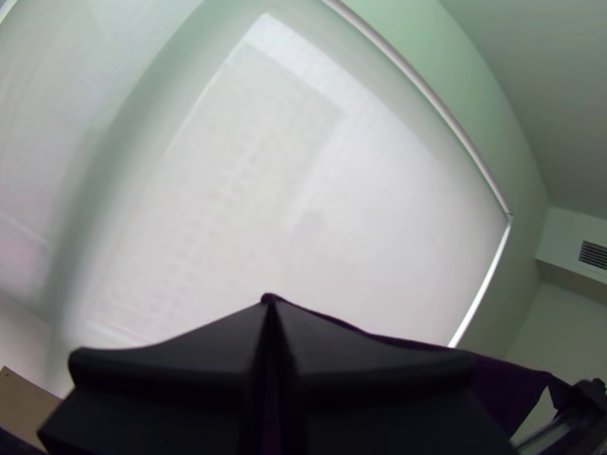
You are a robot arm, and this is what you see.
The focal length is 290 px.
> What's the camera depth reading for pixel (x=493, y=216)?
Options: 150.9 centimetres | 226.1 centimetres | 100.7 centimetres
100.7 centimetres
> What's the z-distance of pixel (x=239, y=246) from the camera?
Options: 103.4 centimetres | 38.2 centimetres | 170.3 centimetres | 62.8 centimetres
62.8 centimetres
> Order pixel (x=508, y=128) and pixel (x=421, y=8) by distance to the camera: which is closest?
Options: pixel (x=508, y=128) | pixel (x=421, y=8)
pixel (x=421, y=8)
> Pixel (x=265, y=141) is how far from the camera?
Options: 11.9 centimetres | 60.3 centimetres | 35.1 centimetres | 20.5 centimetres
60.3 centimetres
> How far from pixel (x=239, y=246) is pixel (x=288, y=13)?
Options: 83.1 centimetres | 56.9 centimetres | 38.9 centimetres | 26.6 centimetres
56.9 centimetres
